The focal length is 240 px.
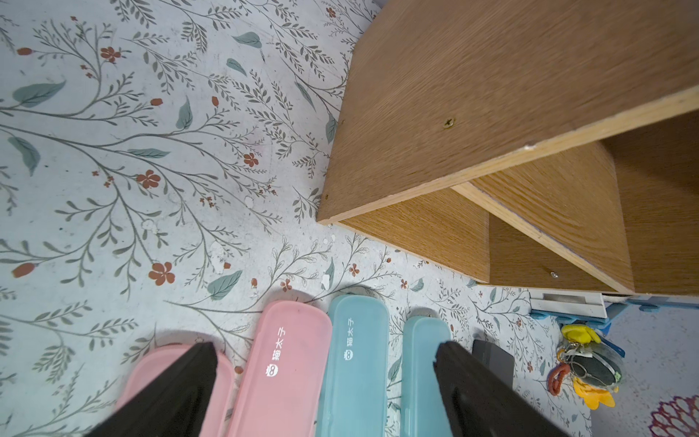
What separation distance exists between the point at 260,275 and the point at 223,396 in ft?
0.307

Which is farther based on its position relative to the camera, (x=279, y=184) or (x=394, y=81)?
(x=279, y=184)

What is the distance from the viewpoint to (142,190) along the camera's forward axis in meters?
0.205

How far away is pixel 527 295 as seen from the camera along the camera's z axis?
0.474 metres

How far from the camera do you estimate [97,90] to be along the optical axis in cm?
20.0

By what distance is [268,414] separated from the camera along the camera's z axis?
0.206 metres

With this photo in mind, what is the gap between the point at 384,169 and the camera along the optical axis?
19.0cm

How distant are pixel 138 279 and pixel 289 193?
0.485 ft

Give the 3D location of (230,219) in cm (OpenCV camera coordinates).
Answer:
(-9.8, 0.3, 23.4)

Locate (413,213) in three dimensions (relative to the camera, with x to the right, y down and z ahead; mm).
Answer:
(107, -3, 324)

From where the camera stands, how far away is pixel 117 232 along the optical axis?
192mm

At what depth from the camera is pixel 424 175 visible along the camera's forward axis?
0.152 m

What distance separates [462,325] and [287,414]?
28.3cm

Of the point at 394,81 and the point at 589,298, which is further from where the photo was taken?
the point at 589,298

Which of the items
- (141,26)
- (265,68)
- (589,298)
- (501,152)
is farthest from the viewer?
(589,298)

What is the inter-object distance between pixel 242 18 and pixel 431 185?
27.8 centimetres

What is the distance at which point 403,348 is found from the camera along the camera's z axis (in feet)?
1.020
